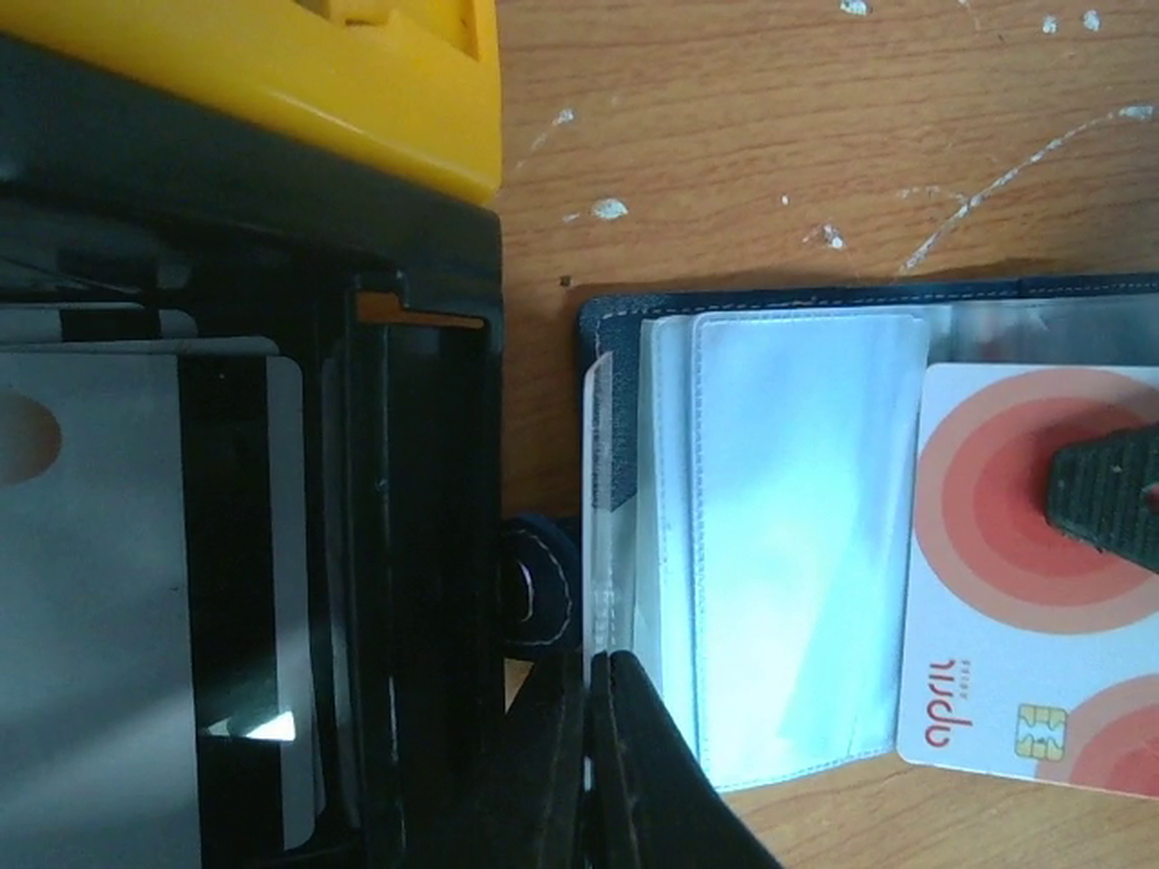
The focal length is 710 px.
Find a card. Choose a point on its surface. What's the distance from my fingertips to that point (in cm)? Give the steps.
Where the fingertips would meet: pixel (583, 695), depth ≈ 9.5 cm
Card: pixel (1033, 625), depth ≈ 14.7 cm
Ahead = object depth − fingertip depth = 14.7 − 9.5 = 5.2 cm
Right of the fingertips ≈ 9.5 cm
Down from the fingertips ≈ 0.5 cm
Total distance = √(ahead² + right² + down²) = √(5.2² + 9.5² + 0.5²) = 10.8 cm
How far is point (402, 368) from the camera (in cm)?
8.4
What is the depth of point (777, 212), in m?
0.14
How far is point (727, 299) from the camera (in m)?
0.14
